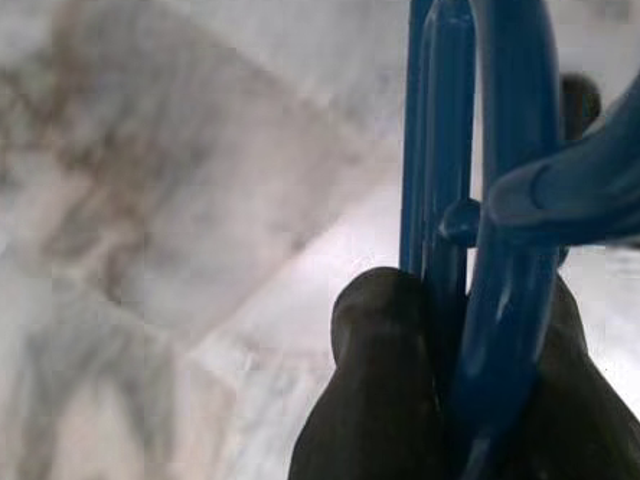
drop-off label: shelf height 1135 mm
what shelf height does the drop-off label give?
1135 mm
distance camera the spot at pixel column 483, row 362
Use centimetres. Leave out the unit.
6.2
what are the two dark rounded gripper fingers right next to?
the blue tubular thing
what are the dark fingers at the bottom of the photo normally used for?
gripping and holding things
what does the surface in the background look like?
pale, marble-like tiles with grey and brown patches
